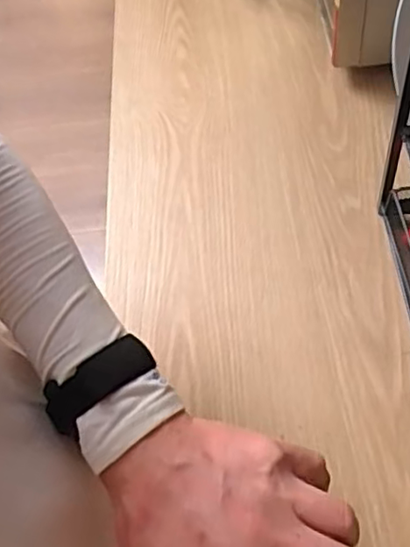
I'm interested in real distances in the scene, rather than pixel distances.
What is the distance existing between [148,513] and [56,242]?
0.538ft

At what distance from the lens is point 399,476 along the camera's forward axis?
1.622 feet

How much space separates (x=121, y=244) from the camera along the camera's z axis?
614mm

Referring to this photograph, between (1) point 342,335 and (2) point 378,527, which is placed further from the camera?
(1) point 342,335

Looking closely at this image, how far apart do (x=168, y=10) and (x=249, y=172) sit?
0.278 meters

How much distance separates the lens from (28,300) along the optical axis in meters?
0.372

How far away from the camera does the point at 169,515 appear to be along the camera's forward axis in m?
0.344

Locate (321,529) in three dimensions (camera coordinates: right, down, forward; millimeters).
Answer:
(64, 137, 349)

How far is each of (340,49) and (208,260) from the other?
294mm

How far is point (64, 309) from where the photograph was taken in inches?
14.57

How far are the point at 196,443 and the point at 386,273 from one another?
28.9cm

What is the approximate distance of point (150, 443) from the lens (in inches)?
14.09

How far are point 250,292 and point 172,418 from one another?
0.229m

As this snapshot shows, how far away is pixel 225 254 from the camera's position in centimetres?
60.0

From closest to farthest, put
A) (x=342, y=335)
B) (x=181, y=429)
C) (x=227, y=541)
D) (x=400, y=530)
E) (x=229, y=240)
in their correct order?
1. (x=227, y=541)
2. (x=181, y=429)
3. (x=400, y=530)
4. (x=342, y=335)
5. (x=229, y=240)

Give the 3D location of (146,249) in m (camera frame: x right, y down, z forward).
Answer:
(-0.057, -0.026, 0.612)

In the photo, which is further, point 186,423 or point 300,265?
point 300,265

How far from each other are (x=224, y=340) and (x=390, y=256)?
17.7 centimetres

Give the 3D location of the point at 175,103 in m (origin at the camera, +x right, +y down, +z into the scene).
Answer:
(-0.034, -0.196, 0.686)

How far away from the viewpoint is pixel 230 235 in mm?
611

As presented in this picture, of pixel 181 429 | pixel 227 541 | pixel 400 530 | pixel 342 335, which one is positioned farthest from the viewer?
pixel 342 335

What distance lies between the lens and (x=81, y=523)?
366 mm

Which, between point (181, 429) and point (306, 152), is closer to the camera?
point (181, 429)
